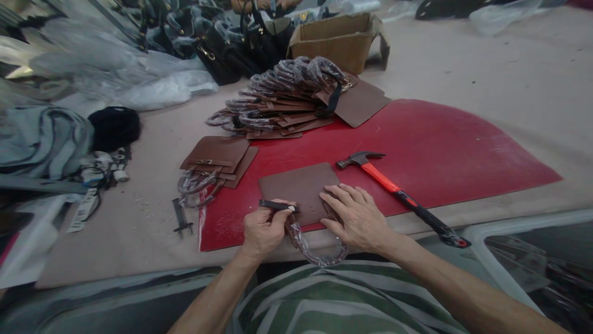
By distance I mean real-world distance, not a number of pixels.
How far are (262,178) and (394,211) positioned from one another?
0.307 m

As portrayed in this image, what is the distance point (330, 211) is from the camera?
306 millimetres

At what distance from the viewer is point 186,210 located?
0.409 metres

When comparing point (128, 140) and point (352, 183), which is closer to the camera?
point (352, 183)

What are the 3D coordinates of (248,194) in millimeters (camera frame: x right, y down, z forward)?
(-102, 90, 363)

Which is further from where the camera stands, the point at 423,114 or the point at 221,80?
the point at 221,80

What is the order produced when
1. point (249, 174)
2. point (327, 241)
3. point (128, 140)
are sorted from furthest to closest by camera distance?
point (128, 140) > point (249, 174) > point (327, 241)

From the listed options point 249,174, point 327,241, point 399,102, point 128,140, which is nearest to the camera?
point 327,241

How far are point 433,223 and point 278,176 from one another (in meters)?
0.324

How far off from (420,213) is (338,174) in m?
0.176

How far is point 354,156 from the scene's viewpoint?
0.344 m

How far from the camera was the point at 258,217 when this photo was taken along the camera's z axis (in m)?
0.245

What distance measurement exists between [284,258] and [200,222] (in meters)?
0.221

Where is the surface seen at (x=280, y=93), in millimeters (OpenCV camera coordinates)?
(-32, -329, 495)

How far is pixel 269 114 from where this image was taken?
1.440 ft

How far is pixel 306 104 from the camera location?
17.94 inches

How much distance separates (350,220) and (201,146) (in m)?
0.496

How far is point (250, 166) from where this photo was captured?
1.330ft

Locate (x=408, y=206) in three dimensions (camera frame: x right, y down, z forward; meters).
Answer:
(0.234, 0.103, 0.290)

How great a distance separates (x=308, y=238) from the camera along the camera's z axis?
30.8 cm

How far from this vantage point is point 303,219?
30.6 centimetres

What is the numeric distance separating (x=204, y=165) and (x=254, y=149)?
15.1 centimetres
